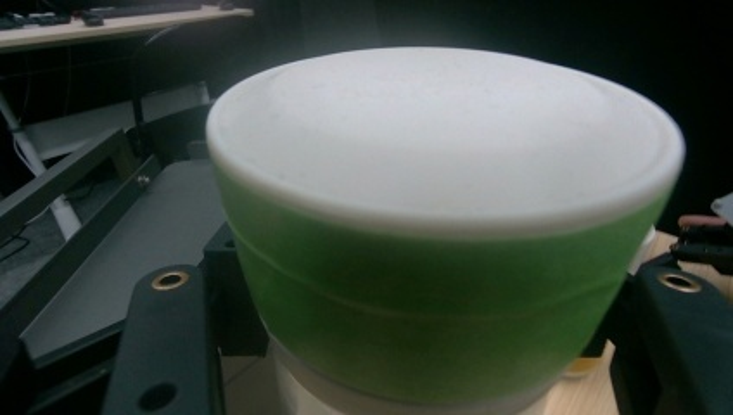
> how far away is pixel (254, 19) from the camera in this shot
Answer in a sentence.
The camera is separated from pixel (254, 19) by 75.0 in.
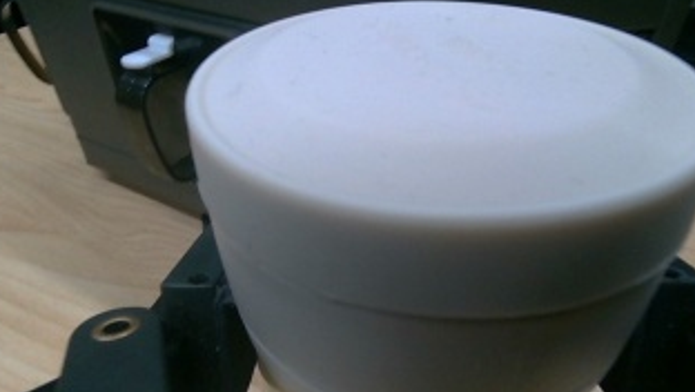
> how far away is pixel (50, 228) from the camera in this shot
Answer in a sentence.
The camera is separated from pixel (50, 228) by 10.5 in.
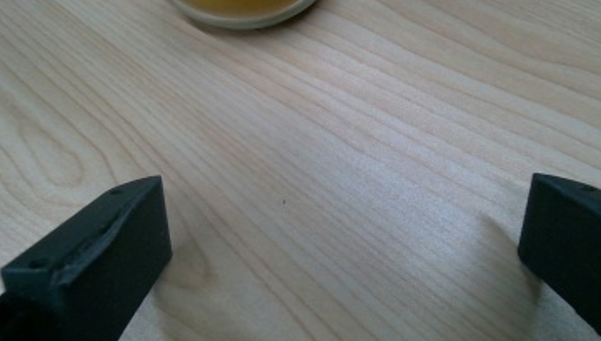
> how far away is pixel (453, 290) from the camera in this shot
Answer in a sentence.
The camera is separated from pixel (453, 290) by 3.5 in.
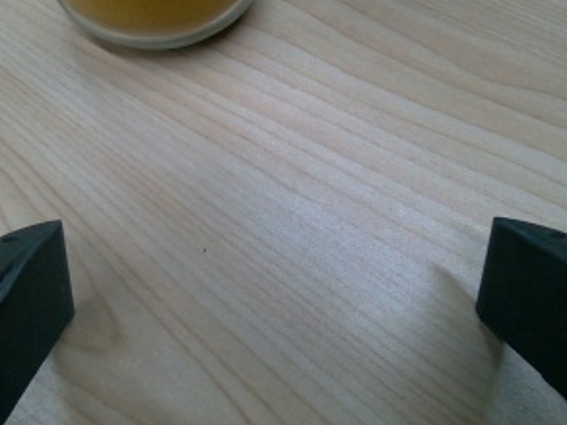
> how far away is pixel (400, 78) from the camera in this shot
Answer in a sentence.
The camera is separated from pixel (400, 78) by 4.9 in.
